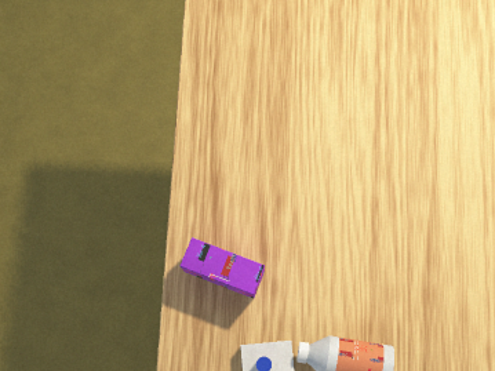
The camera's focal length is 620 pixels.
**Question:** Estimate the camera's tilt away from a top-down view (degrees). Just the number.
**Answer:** 16

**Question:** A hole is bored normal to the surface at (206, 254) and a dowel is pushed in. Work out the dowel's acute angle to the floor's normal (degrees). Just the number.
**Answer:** 0

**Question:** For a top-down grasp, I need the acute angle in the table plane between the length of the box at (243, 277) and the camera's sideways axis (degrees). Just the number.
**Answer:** 22

